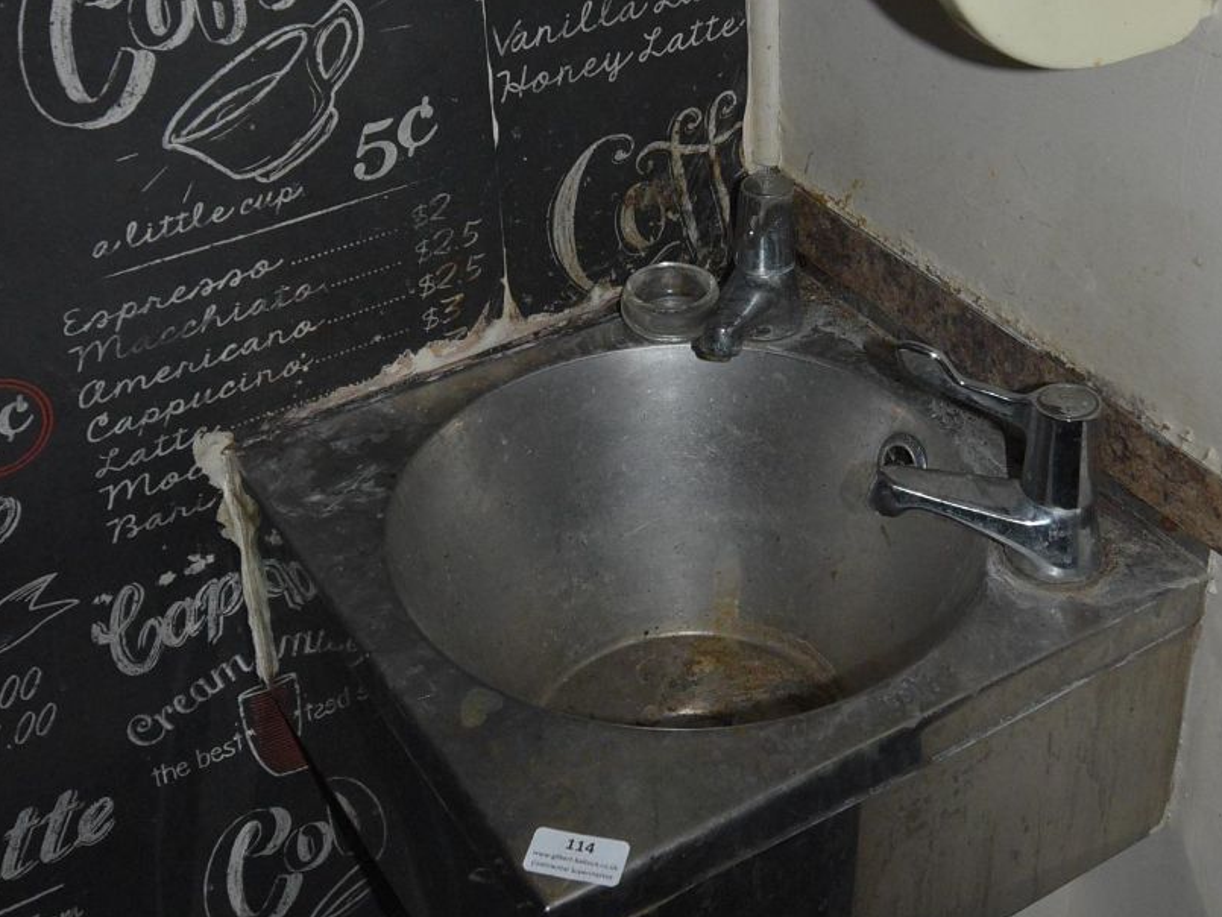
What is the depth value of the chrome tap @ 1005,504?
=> Roughly 927 mm
